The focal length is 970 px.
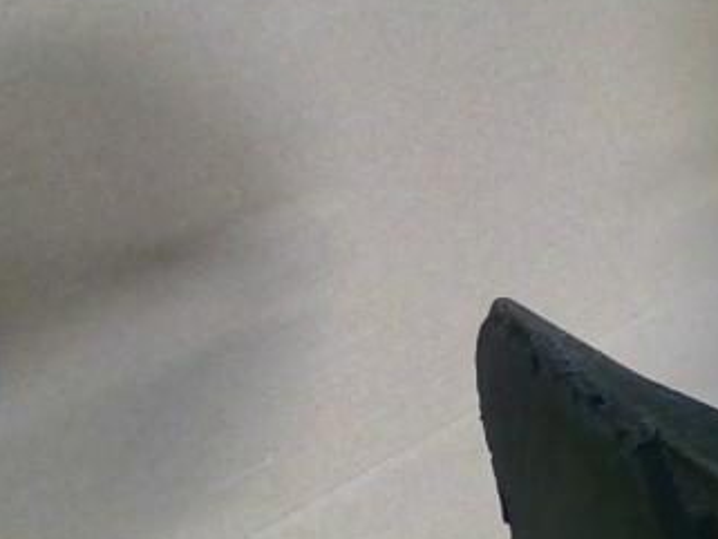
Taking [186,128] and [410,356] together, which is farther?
[410,356]

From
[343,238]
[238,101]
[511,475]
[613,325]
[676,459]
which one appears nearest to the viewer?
[676,459]

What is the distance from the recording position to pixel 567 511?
11.4 centimetres

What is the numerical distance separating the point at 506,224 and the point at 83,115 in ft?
0.33

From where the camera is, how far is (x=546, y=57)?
0.647 ft

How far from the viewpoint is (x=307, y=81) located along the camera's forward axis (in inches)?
6.47

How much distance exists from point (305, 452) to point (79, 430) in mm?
52

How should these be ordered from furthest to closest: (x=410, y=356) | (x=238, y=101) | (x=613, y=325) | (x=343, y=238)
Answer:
1. (x=613, y=325)
2. (x=410, y=356)
3. (x=343, y=238)
4. (x=238, y=101)

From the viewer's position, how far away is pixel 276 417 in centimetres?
19.1

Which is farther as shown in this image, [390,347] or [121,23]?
[390,347]

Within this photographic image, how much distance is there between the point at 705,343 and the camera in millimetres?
278

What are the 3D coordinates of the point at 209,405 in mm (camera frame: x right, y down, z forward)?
(-28, 25, 179)

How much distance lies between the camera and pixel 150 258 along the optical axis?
0.521 feet

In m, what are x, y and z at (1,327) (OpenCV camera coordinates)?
(-0.056, 0.009, 0.147)

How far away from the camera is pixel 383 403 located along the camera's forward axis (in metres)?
0.21

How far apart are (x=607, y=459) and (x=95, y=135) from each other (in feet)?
0.28

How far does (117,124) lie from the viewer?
0.477 feet

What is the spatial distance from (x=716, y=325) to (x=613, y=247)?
0.06 meters

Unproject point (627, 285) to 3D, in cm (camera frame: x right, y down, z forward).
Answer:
(6.4, 0.3, 24.5)

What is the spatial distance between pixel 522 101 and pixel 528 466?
92mm

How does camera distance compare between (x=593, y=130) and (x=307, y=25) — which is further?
(x=593, y=130)

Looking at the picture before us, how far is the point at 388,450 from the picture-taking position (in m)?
0.21
